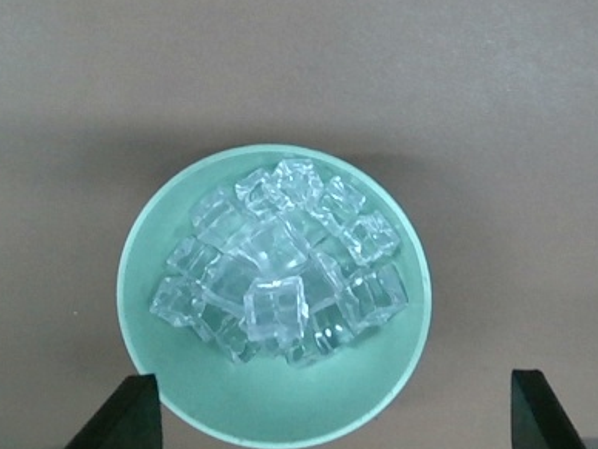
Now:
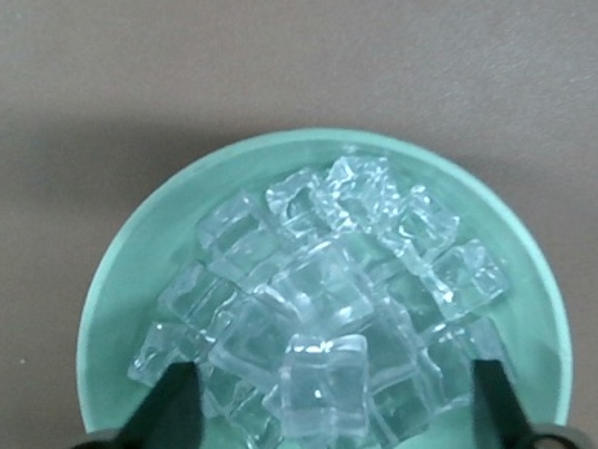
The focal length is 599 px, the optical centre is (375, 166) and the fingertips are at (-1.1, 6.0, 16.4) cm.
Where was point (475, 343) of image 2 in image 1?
[382, 281]
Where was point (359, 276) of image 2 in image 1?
[299, 239]
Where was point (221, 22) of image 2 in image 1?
[199, 69]
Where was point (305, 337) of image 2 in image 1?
[263, 278]
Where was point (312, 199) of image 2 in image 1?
[263, 189]
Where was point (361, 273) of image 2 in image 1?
[301, 238]
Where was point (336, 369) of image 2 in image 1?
[281, 295]
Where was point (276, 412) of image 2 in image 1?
[247, 330]
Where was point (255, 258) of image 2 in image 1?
[229, 230]
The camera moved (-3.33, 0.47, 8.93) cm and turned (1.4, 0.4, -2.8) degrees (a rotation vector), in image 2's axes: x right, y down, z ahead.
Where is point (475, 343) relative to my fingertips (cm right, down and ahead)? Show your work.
Match in image 1: (382, 281)
Lens distortion: small
Without the rotation = (382, 281) rotated by (-1.4, -0.4, 2.8) degrees = (372, 296)
Parallax in x = 372 − 475 = -103 px
Pixels from centre = 372 − 375 = -3 px
Depth = (focal length × move right − pixels from centre × move ahead) ÷ parallax = (599 × (-3.33) − (-3) × 8.93) ÷ (-103) = (-1994.67 − (-26.79)) ÷ (-103) = -1967.88 ÷ (-103) = 19.1 cm
Right of the camera = (x − centre x) × depth ÷ focal length = (475 − 375) × 19.1 ÷ 599 = 3.2 cm
Down from the camera = (y − centre y) × depth ÷ focal length = (343 − 166) × 19.1 ÷ 599 = 5.6 cm
From the fingertips = (right, down, depth) − fingertips = (3.2, 5.6, 19.1) − (-1.1, 6.0, 16.4) = (4.3, -0.4, 2.7) cm
Would the fingertips close on that exact spot? no
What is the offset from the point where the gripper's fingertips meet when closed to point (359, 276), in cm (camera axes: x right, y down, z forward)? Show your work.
Match in image 1: (299, 239)
Lens distortion: small
Without the rotation = (299, 239) rotated by (-1.4, -0.4, 2.8) degrees = (291, 250)
Parallax in x = 291 − 359 = -68 px
Pixels from centre = 291 − 375 = -84 px
Depth = (focal length × move right − pixels from centre × move ahead) ÷ parallax = (599 × (-3.33) − (-84) × 8.93) ÷ (-68) = (-1994.67 − (-750.12)) ÷ (-68) = -1244.55 ÷ (-68) = 18.3 cm
Right of the camera = (x − centre x) × depth ÷ focal length = (359 − 375) × 18.3 ÷ 599 = -0.5 cm
Down from the camera = (y − centre y) × depth ÷ focal length = (276 − 166) × 18.3 ÷ 599 = 3.4 cm
From the fingertips = (right, down, depth) − fingertips = (-0.5, 3.4, 18.3) − (-1.1, 6.0, 16.4) = (0.6, -2.6, 1.9) cm
Would the fingertips close on that exact spot? no
